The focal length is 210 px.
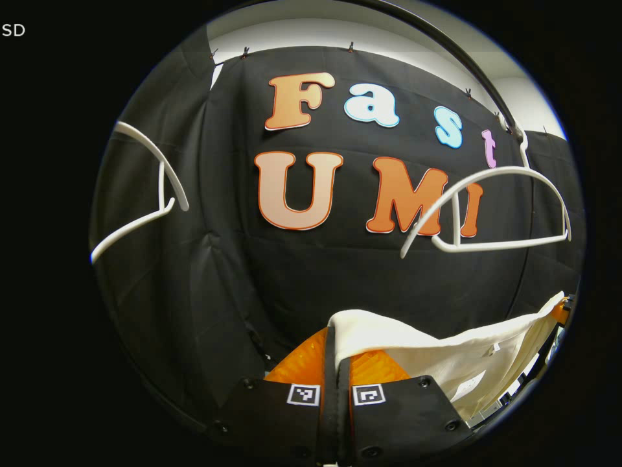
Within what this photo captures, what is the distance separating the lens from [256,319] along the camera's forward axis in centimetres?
89.2

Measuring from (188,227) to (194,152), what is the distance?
0.370 metres

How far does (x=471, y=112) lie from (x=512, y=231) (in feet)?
2.479

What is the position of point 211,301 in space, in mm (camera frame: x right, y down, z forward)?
(-435, 325, 769)

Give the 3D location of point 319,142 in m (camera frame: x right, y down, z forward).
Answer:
(0.020, -0.351, 0.641)

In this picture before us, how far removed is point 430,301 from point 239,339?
36.34 inches

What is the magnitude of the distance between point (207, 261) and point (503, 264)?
1441 mm

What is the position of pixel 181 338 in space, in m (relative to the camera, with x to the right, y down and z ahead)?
(-0.614, 0.527, 0.684)

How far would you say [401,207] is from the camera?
2.204 feet

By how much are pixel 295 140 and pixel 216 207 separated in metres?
0.430

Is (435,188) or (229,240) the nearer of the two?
(435,188)

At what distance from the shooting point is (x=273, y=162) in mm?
677

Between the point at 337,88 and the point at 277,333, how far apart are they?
1.275m

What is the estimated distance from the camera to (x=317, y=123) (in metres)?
0.635

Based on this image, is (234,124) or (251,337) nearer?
(234,124)

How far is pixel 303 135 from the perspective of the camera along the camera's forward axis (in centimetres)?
64.5

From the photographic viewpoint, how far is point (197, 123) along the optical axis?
28.19 inches

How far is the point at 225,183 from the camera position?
77.5 centimetres

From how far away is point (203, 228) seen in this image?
78.2 cm

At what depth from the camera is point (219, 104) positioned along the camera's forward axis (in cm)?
71.3

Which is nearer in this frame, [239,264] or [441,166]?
[441,166]
